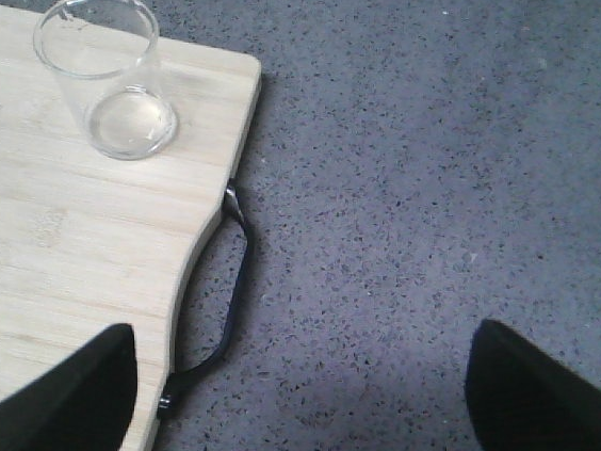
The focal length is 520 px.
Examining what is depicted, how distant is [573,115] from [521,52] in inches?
2.21

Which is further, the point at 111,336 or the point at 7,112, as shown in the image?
the point at 7,112

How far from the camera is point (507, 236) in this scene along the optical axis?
27.2 cm

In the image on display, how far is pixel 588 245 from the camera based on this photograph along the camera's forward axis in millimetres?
272

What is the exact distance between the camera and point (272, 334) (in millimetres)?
238

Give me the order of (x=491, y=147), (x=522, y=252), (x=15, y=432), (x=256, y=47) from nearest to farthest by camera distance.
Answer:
(x=15, y=432) < (x=522, y=252) < (x=491, y=147) < (x=256, y=47)

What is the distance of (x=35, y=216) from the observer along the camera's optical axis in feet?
0.787

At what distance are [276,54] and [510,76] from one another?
0.487 ft

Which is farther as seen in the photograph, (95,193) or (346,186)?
(346,186)

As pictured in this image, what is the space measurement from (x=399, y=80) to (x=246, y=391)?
0.204 meters

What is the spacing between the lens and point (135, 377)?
0.116 metres

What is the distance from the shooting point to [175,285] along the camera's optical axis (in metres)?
0.228

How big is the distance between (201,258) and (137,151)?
0.062 meters

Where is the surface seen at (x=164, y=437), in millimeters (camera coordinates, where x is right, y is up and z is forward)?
(-55, -86, 215)

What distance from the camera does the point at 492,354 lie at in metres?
0.105

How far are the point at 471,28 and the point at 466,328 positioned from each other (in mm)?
210

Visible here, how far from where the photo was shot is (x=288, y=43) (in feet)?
1.075

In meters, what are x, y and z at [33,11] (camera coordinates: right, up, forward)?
(-0.164, 0.132, 0.325)

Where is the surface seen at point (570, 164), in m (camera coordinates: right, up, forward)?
(0.155, 0.035, 0.297)

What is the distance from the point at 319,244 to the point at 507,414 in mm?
167

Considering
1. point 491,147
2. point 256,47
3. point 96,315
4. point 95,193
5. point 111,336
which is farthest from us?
point 256,47

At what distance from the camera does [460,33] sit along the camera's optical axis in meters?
0.344

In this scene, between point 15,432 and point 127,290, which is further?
point 127,290
